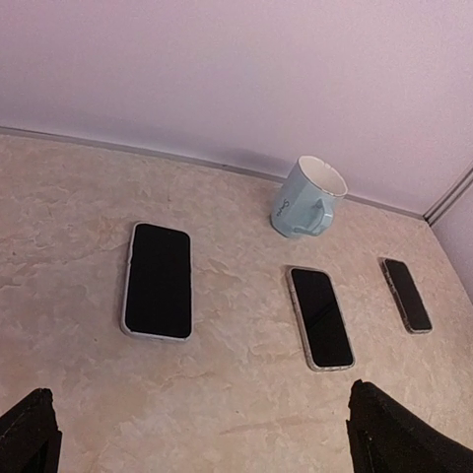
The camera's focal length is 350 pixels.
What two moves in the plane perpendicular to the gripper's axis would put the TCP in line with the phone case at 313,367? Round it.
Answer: 14 cm right, 22 cm down.
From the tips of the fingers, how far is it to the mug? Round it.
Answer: 40 cm.
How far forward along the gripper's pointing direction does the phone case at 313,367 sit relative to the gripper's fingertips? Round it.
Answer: 21 cm.
